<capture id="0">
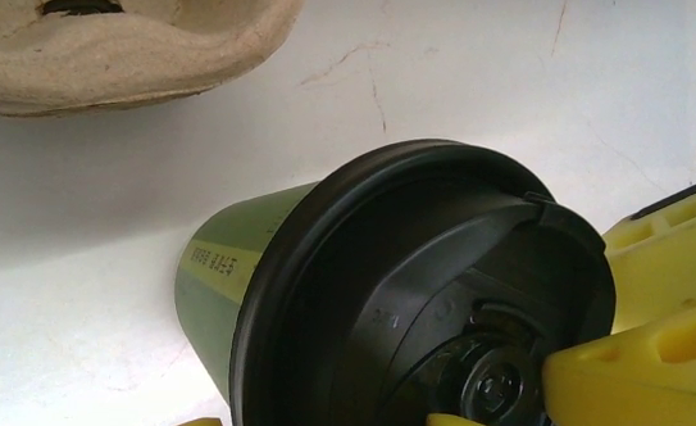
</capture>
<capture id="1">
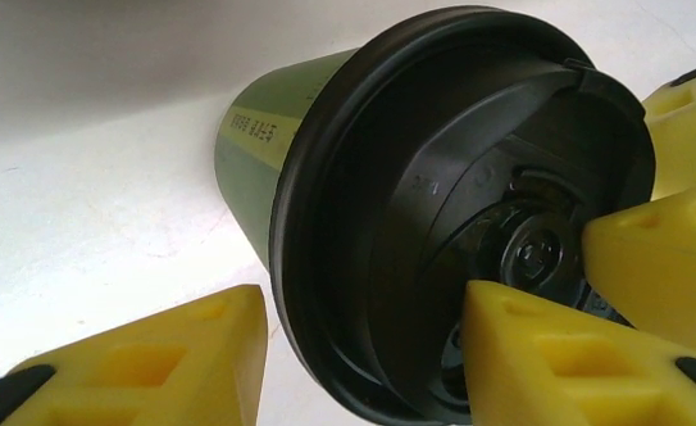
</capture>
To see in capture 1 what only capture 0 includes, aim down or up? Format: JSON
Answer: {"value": "up"}
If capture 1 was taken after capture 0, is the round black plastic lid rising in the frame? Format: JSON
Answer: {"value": "yes"}
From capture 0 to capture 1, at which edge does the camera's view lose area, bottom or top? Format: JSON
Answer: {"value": "top"}
